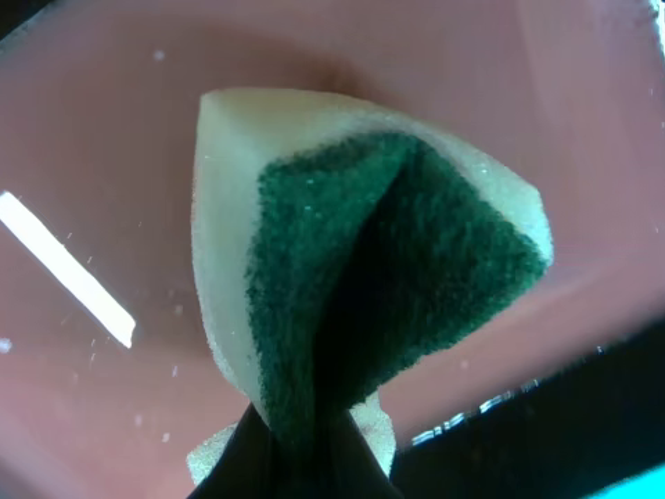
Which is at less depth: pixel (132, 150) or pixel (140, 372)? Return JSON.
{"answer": "pixel (132, 150)"}

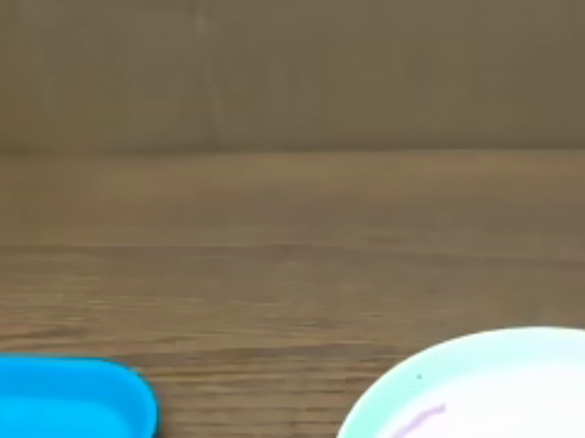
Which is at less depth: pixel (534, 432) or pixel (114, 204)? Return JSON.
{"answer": "pixel (534, 432)"}

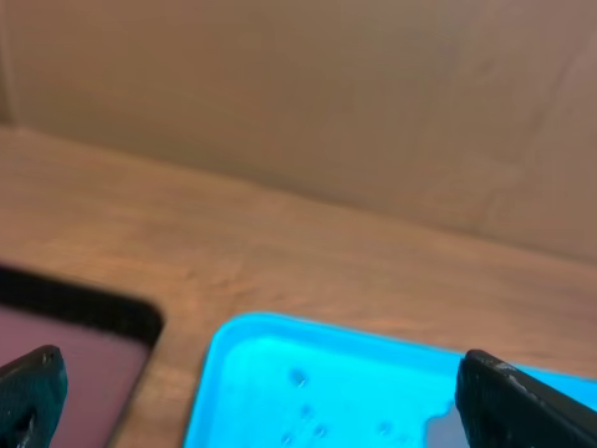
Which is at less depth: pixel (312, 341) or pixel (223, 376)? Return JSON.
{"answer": "pixel (223, 376)"}

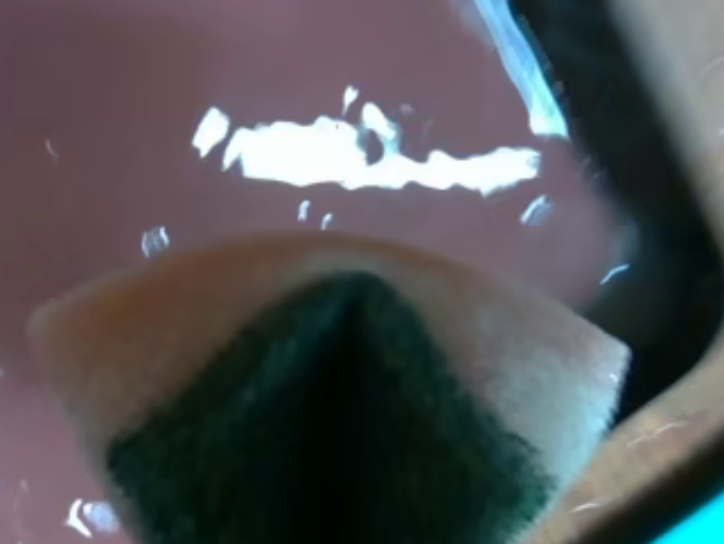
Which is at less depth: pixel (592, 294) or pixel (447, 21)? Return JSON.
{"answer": "pixel (447, 21)"}

